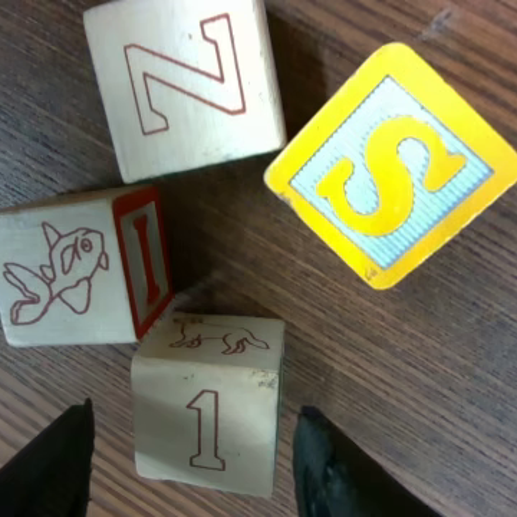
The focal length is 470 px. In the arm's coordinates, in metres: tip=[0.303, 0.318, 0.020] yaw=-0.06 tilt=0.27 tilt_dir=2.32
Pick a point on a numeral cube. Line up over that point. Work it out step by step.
Numeral cube: pixel (206, 368)
Spot straight below the gripper: (192, 428)
Gap right in the image ≈ 0.003 m
Gap up in the image ≈ 0.013 m
Image right, in the arm's axes = (cos(yaw), sin(yaw)) = (cos(-0.06), sin(-0.06)) = (0.998, -0.060)
Image up, in the arm's axes = (-sin(yaw), cos(yaw)) = (0.060, 0.998)
Move = gap right * image right + gap up * image up = 0.003 * (0.998, -0.060) + 0.013 * (0.060, 0.998) = (0.004, 0.013) m
New position = tip + move = (0.303, 0.318) + (0.004, 0.013) = (0.307, 0.331) m
Distance to move = sqrt(0.004^2 + 0.013^2) = 0.014 m
Lined up before moving (within 0.02 m)? 0.014 < 0.02, so yes
